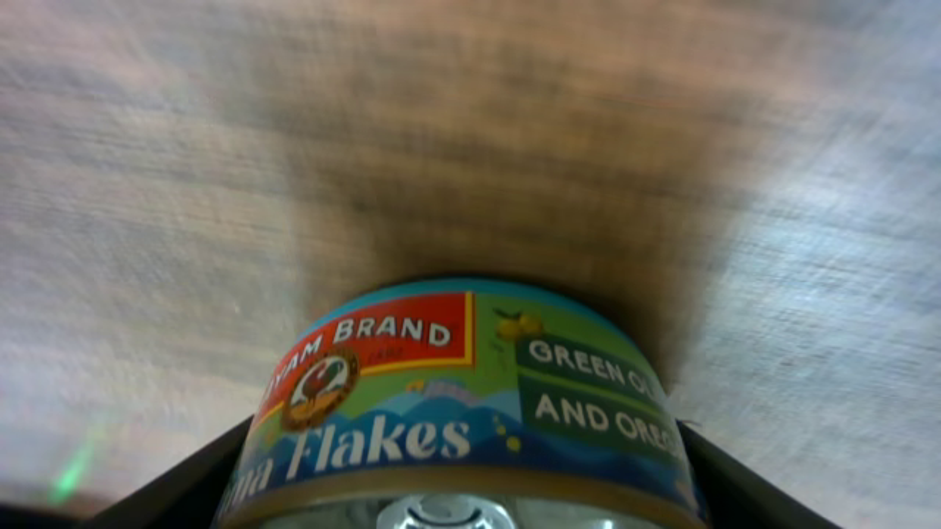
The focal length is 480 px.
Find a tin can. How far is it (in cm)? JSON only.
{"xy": [462, 413], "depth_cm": 5.9}
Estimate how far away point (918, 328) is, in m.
0.072
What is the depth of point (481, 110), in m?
0.057
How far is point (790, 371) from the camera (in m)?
0.084
